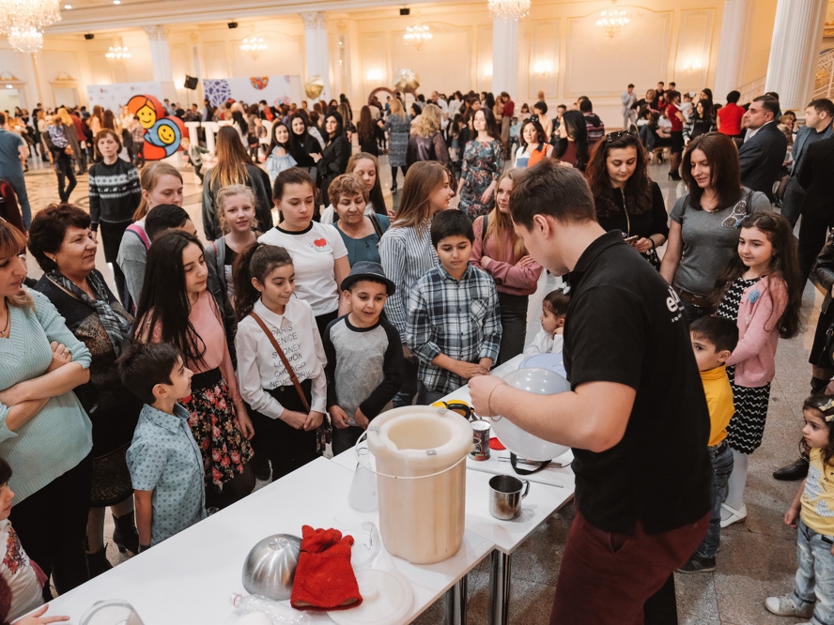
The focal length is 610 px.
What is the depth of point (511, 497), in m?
1.801
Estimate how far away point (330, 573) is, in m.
1.486
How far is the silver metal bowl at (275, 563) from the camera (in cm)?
150.9
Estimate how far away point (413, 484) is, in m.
1.555
